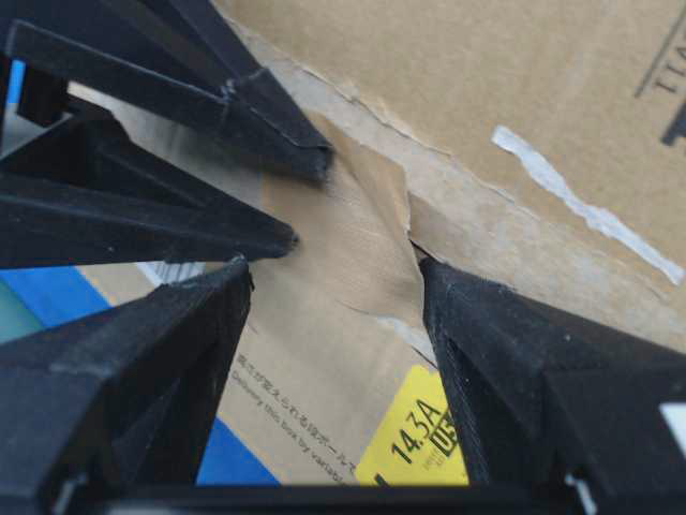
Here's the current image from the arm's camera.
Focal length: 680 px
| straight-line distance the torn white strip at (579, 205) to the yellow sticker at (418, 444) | 0.076 meters. |
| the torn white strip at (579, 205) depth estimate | 0.132 meters. |
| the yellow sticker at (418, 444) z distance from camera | 0.174 meters. |
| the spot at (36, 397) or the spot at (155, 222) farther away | The spot at (155, 222). |
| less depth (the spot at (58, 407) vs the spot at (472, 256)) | The spot at (58, 407). |
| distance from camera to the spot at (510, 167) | 0.139 meters. |
